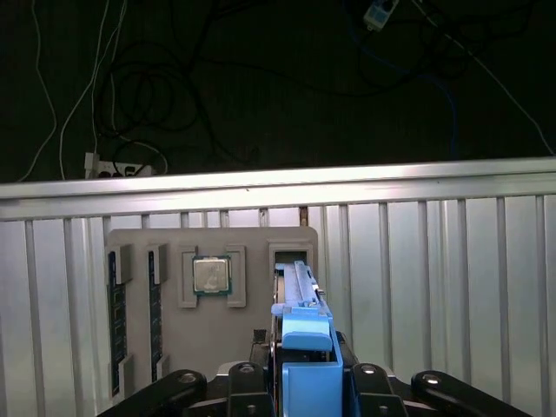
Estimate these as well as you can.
Measured side to side, is the processor at (x=210, y=276) larger than 2 cm?
=> Yes.
What's the distance to the processor at (x=210, y=276) from the camera position? In cm, please.
=> Approx. 32.6 cm.
In terms of distance to the camera, which is greater: the disk at (x=303, y=326) or the grey tray at (x=218, y=348)?
=> The grey tray.
